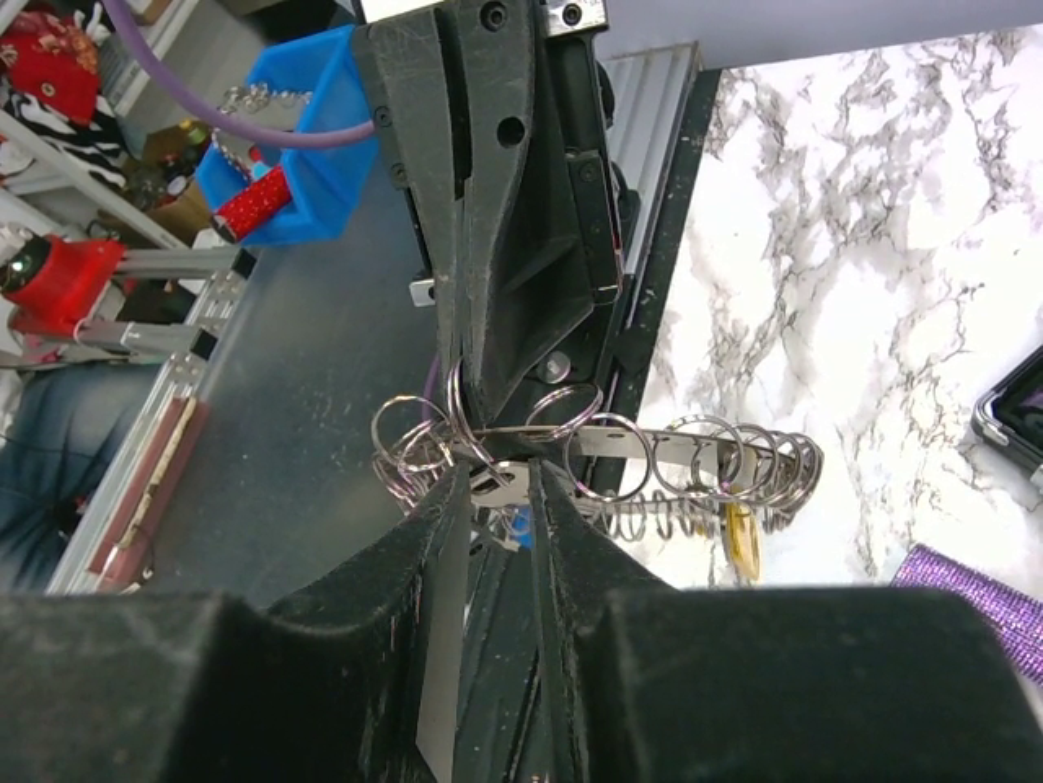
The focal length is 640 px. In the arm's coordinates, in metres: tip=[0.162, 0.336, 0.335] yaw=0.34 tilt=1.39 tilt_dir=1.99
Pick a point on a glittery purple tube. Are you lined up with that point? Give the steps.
Glittery purple tube: pixel (1012, 612)
Where the gripper would land, going straight down: (707, 646)
Offset right in the image ≈ 0.162 m
Offset up in the image ≈ 0.002 m
Image right, in the arm's axes = (cos(yaw), sin(yaw)) = (cos(0.34), sin(0.34)) = (0.943, 0.333)
Image up, in the arm's axes = (-sin(yaw), cos(yaw)) = (-0.333, 0.943)
Move = offset right × image right + offset up × image up = 0.162 × (0.943, 0.333) + 0.002 × (-0.333, 0.943) = (0.152, 0.056) m
Target = tip + move = (0.162, 0.336) + (0.152, 0.056) = (0.314, 0.392) m
Distance to move = √(0.152² + 0.056²) = 0.162 m
Lined up (within 0.02 m)? 0.162 ≥ 0.02, so no
